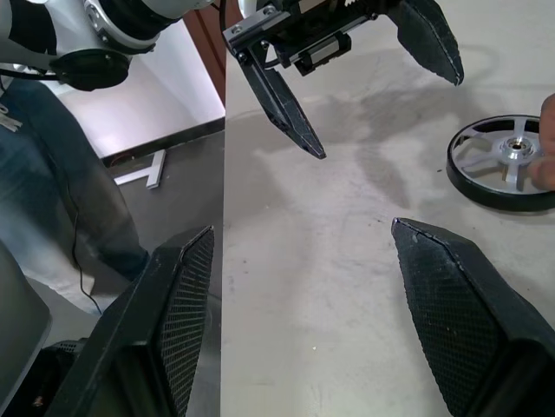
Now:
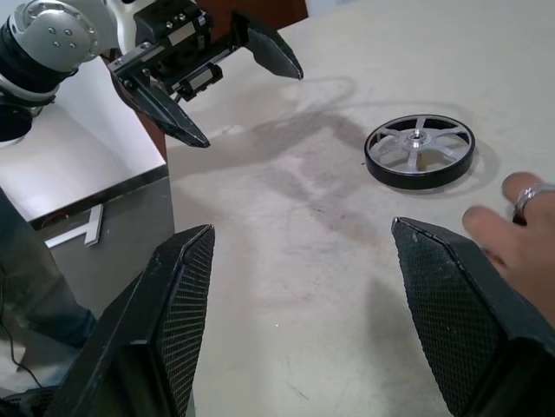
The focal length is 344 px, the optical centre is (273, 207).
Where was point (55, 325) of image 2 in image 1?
[117, 262]
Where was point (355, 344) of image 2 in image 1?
[396, 392]
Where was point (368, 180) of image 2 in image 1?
[442, 192]
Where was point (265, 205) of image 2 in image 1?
[320, 203]
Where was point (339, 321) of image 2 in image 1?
[382, 359]
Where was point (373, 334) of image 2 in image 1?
[418, 386]
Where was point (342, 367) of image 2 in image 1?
[378, 414]
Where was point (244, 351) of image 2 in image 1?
[277, 368]
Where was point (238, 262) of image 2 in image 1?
[284, 266]
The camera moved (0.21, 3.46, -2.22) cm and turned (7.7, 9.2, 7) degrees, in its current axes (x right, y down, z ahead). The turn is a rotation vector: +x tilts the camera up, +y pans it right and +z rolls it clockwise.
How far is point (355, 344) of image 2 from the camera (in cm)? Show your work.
Same point in image 1: (396, 392)
Lens distortion: small
Without the rotation = (396, 392) rotated by (-7.7, -9.2, -7) degrees = (369, 431)
Parallax in y = 431 − 344 = 87 px
Pixels from centre = 431 − 207 = 224 px
Depth = (focal length × move down − pixels from centre × move ahead) ÷ parallax = (344 × 3.46 − 224 × (-2.22)) ÷ 87 = (1190.24 − (-497.28)) ÷ 87 = 1687.52 ÷ 87 = 19.4 cm
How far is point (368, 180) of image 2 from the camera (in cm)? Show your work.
Same point in image 1: (442, 192)
Lens distortion: small
Without the rotation = (442, 192) rotated by (-7.7, -9.2, -7) degrees = (378, 222)
Parallax in y = 222 − 180 = 42 px
Pixels from centre = 222 − 207 = 15 px
Depth = (focal length × move down − pixels from centre × move ahead) ÷ parallax = (344 × 3.46 − 15 × (-2.22)) ÷ 42 = (1190.24 − (-33.3)) ÷ 42 = 1223.54 ÷ 42 = 29.1 cm
